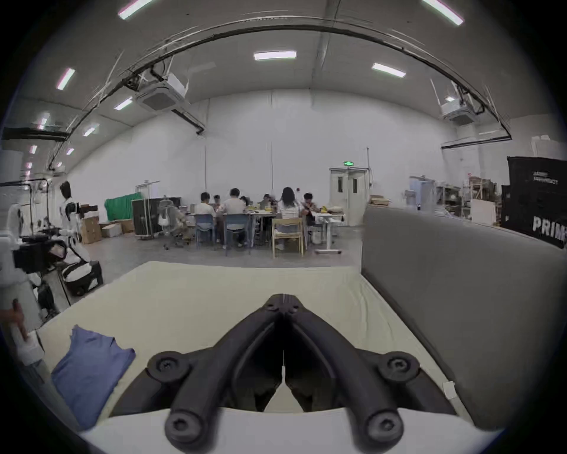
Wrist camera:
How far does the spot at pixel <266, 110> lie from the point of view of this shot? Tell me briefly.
Depth: 17.7 feet.
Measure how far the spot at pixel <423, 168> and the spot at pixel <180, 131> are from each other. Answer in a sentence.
The distance is about 35.5 feet.
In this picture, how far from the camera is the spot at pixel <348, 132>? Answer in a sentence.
Its depth is about 18.0 feet.
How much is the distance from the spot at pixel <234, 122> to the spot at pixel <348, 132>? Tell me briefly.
approx 14.3 feet
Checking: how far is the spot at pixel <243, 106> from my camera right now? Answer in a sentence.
The camera is 17.6 feet from the spot at pixel <243, 106>.
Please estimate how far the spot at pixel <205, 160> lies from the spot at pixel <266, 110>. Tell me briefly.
9.9 feet or so.
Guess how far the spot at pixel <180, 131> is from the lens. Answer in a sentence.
The camera is 18.1 feet from the spot at pixel <180, 131>.
